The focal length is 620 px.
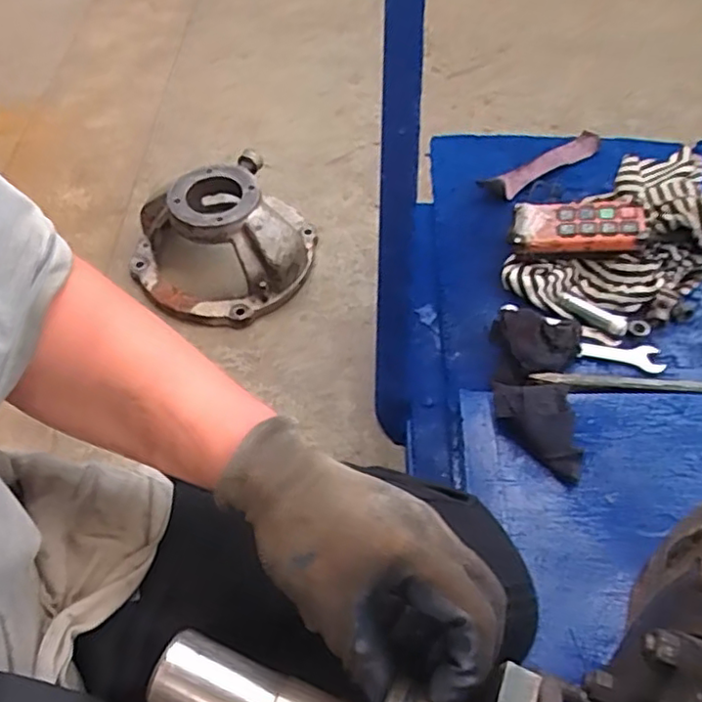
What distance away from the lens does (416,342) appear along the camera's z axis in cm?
79.3

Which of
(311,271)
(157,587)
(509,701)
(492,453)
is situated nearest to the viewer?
(509,701)

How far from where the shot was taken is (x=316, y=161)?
1.308m

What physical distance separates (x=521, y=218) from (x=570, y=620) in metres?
0.483

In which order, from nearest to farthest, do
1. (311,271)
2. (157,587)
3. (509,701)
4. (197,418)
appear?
(509,701)
(197,418)
(157,587)
(311,271)

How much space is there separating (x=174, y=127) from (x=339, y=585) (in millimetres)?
1301

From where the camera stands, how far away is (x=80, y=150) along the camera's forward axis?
1.417 m

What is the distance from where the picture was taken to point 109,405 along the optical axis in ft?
1.171

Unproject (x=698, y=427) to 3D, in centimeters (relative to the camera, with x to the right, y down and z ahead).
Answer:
(37.5, 8.3, 69.1)

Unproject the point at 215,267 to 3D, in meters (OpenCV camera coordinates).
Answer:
(-0.237, -0.146, 1.080)

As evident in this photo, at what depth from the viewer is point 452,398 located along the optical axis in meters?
0.741

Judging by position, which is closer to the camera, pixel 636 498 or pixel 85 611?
pixel 85 611

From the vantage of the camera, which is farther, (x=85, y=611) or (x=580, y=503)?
(x=580, y=503)

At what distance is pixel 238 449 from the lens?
0.333 meters

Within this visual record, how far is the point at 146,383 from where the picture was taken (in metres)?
0.353

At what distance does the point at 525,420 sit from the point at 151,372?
450 millimetres

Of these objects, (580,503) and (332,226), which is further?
(332,226)

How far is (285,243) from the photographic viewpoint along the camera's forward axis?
1.050 metres

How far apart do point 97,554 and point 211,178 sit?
31.57 inches

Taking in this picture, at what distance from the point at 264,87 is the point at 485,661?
1.495 metres

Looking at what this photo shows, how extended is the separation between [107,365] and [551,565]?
47.7 centimetres

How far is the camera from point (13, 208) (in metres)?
0.363

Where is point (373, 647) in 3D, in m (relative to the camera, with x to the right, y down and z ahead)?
(0.012, 0.153, 0.321)
